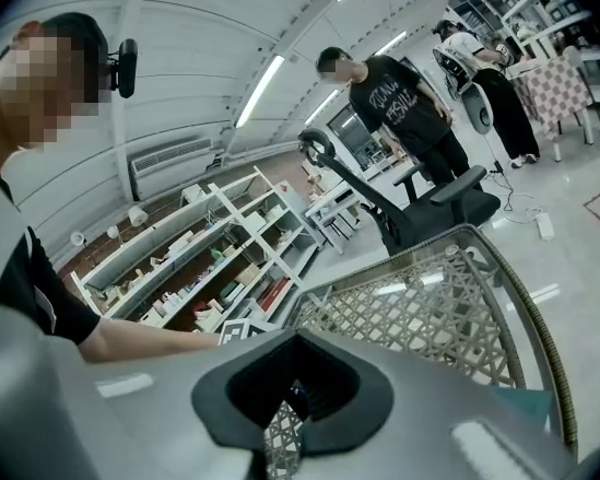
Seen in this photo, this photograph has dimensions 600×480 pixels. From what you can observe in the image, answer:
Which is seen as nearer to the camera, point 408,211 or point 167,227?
point 408,211

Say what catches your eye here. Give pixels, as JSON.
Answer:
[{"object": "person", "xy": [392, 100]}]

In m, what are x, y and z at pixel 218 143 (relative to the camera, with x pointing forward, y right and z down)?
(2.770, -1.570, -1.871)

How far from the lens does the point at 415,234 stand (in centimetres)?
61.3

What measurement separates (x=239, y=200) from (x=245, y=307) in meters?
2.077

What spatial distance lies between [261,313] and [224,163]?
2.751 meters

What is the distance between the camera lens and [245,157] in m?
3.276

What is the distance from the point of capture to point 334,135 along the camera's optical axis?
4785 millimetres

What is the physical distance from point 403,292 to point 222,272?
2450 millimetres

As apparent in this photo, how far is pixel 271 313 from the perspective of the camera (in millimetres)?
1950

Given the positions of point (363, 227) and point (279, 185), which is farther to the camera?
point (279, 185)

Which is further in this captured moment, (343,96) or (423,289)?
(343,96)

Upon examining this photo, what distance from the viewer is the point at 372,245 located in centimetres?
193.7

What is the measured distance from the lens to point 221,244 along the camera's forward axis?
2.530 metres

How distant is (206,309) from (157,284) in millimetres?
763

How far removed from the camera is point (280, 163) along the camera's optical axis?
14.546ft

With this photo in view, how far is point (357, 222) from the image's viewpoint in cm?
271.5

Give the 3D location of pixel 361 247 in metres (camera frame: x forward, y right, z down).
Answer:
(2.092, 0.803, 0.097)
